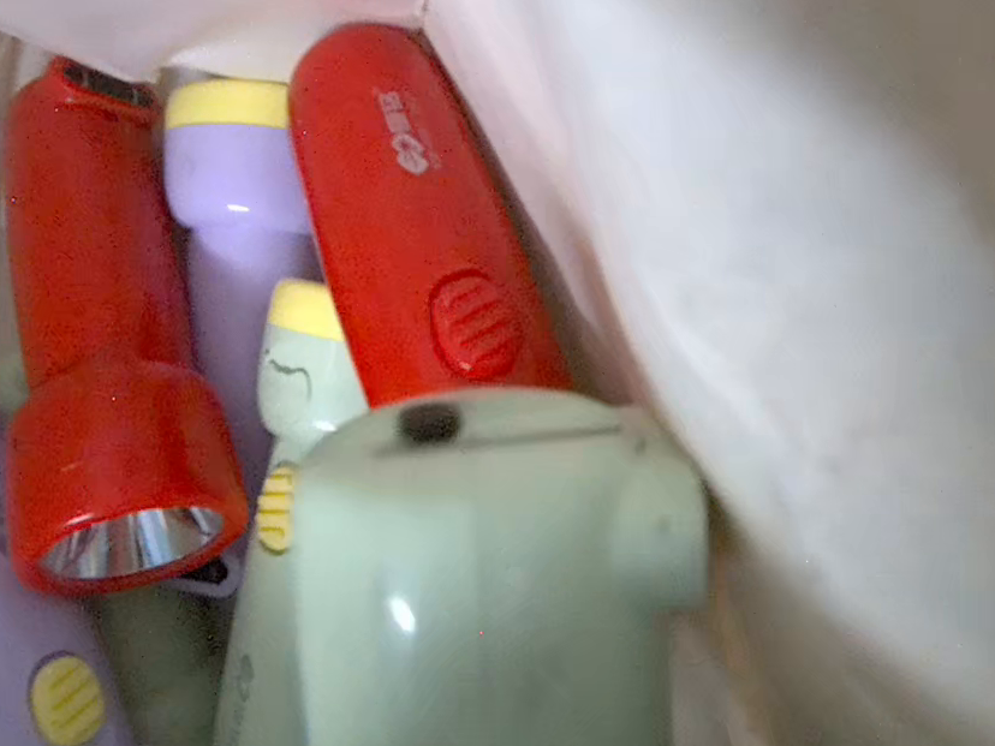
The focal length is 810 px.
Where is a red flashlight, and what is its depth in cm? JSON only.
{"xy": [124, 473], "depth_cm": 15.1}
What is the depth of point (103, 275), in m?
0.172
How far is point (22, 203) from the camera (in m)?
0.180
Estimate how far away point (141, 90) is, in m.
0.193
